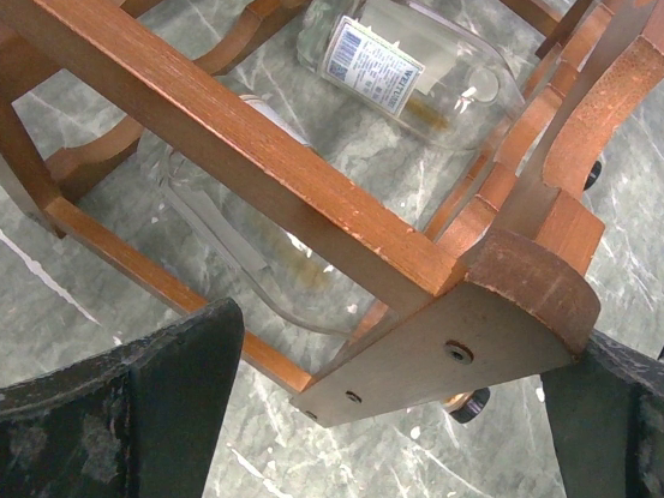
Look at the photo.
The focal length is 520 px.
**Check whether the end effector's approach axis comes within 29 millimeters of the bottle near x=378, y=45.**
No

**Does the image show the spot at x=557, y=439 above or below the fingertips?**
Below

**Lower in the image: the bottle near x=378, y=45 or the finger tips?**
The finger tips

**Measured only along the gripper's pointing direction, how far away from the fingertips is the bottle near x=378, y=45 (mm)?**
267 millimeters

